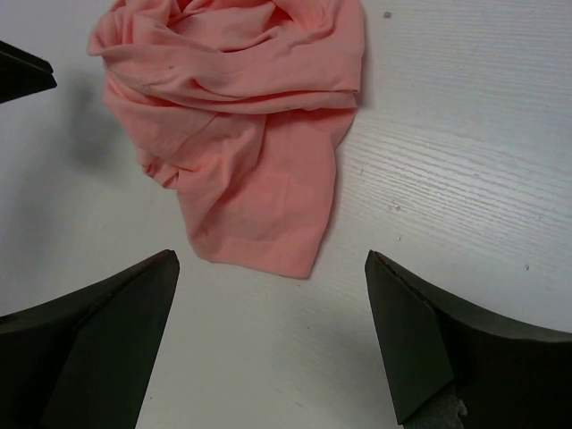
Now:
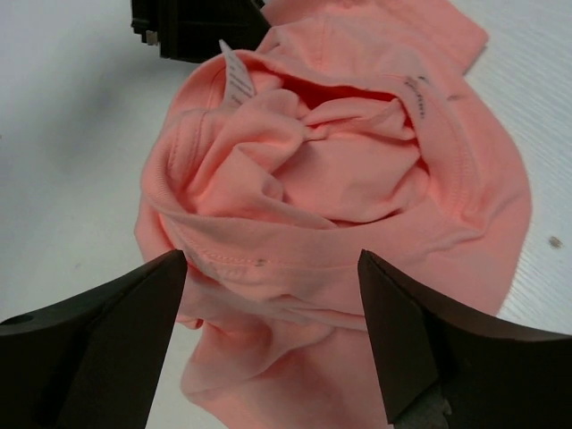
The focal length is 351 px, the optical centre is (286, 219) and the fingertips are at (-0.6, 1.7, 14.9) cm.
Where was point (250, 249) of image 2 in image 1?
[161, 62]
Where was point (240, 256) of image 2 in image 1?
[156, 67]
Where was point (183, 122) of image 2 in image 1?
[103, 18]
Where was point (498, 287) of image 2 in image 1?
[353, 50]
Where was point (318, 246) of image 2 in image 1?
[211, 60]
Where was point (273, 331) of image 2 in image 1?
[223, 150]
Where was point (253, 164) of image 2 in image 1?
[147, 18]
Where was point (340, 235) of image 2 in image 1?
[227, 56]
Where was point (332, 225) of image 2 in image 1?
[220, 52]
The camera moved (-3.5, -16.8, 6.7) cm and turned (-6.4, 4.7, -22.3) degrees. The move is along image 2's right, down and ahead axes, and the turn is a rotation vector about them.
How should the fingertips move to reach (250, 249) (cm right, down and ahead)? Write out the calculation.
In image 1: (161, 62)
Lens distortion: small
Corrected for the turn = (161, 62) rotated by (6.4, -4.7, 22.3) degrees = (203, -38)
Disparity in y = -38 - 249 = -287 px
Pixels from centre = -38 - 219 = -257 px
Depth = (focal length × move down - pixels from centre × move ahead) / disparity = (351 × (-16.8) - (-257) × 6.7) / (-287) = (-5896.8 - (-1721.9)) / (-287) = -4174.9 / (-287) = 14.5 cm
Right of the camera = (x - centre x) × depth / focal length = (250 - 286) × 14.5 / 351 = -1.5 cm
Down from the camera = (y - centre y) × depth / focal length = (249 - 219) × 14.5 / 351 = 1.2 cm
From the fingertips = (right, down, depth) - fingertips = (-1.5, 1.2, 14.5) - (-0.6, 1.7, 14.9) = (-0.9, -0.5, -0.4) cm
Is that point where the fingertips would close? yes
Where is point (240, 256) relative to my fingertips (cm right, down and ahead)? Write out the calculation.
In image 1: (156, 67)
Lens distortion: small
Corrected for the turn = (156, 67) rotated by (6.4, -4.7, 22.3) degrees = (196, -35)
Disparity in y = -35 - 256 = -291 px
Pixels from centre = -35 - 219 = -254 px
Depth = (focal length × move down - pixels from centre × move ahead) / disparity = (351 × (-16.8) - (-254) × 6.7) / (-291) = (-5896.8 - (-1701.8)) / (-291) = -4195 / (-291) = 14.4 cm
Right of the camera = (x - centre x) × depth / focal length = (240 - 286) × 14.4 / 351 = -1.9 cm
Down from the camera = (y - centre y) × depth / focal length = (256 - 219) × 14.4 / 351 = 1.5 cm
From the fingertips = (right, down, depth) - fingertips = (-1.9, 1.5, 14.4) - (-0.6, 1.7, 14.9) = (-1.3, -0.2, -0.5) cm
Is that point where the fingertips would close? yes
